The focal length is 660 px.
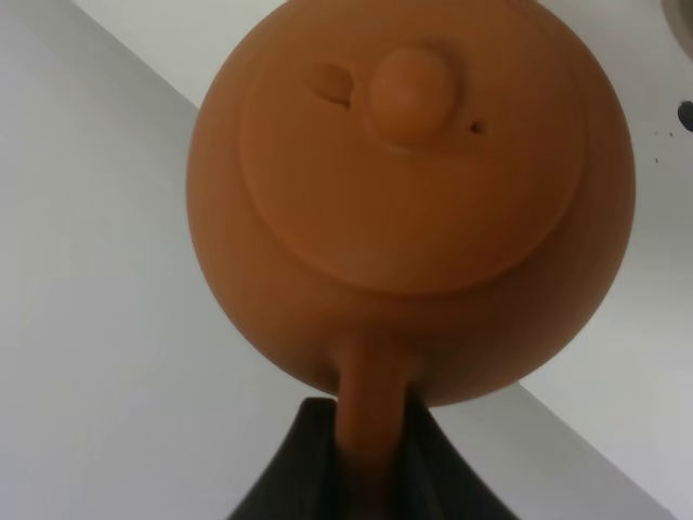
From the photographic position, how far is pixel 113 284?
39.0 centimetres

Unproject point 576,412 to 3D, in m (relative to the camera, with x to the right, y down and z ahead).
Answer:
(0.122, 0.083, 0.350)

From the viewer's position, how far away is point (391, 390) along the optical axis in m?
0.094

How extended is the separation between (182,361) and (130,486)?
0.234ft

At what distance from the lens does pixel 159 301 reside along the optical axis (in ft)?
1.284

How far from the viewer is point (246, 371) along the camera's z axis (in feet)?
1.271

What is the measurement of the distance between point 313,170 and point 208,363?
0.304 metres

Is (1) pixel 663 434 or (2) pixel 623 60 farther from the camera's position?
(1) pixel 663 434

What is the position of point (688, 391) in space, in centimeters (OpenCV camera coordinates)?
(14.8, 5.9, 28.7)

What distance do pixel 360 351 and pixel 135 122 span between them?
14.54 inches

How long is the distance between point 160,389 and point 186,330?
0.118 feet

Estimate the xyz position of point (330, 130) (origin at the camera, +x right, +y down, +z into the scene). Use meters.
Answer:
(-0.002, -0.019, 0.102)

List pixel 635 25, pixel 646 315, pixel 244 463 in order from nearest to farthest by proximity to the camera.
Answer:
pixel 635 25 → pixel 646 315 → pixel 244 463

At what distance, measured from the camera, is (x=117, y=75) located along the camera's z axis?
0.432 metres

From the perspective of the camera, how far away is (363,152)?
101 mm

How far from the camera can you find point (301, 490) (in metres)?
0.075

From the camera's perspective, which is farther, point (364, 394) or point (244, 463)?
point (244, 463)

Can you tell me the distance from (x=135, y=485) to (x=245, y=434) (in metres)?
0.063

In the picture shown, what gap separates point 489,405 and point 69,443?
23.0cm

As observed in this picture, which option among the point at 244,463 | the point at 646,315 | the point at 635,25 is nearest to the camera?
the point at 635,25

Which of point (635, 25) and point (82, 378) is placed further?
point (82, 378)

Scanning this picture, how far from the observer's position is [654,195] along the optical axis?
23.6 centimetres

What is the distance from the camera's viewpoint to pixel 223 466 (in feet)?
1.209
